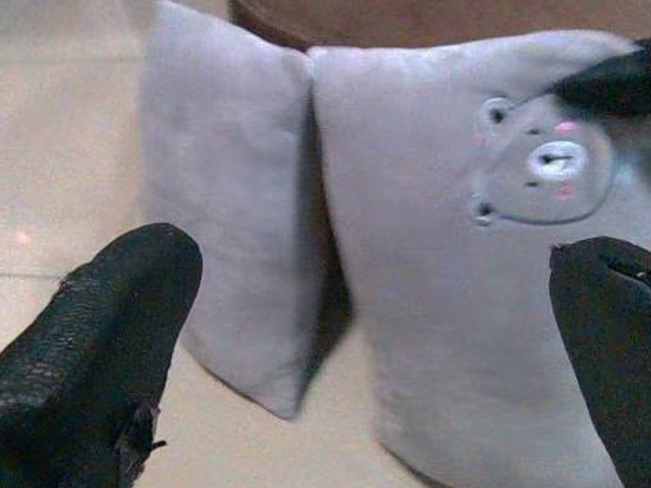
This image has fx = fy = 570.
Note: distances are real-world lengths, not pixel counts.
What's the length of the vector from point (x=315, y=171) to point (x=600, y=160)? Straight line: 22.1 centimeters.
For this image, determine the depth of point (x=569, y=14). Approximately 37.2 centimeters.
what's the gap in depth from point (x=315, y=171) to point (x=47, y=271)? About 35.9 centimeters.
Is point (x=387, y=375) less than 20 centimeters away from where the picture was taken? no
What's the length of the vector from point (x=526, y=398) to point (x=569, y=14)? My estimate is 26.3 centimeters.
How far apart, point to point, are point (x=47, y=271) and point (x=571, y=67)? 75.8 centimeters
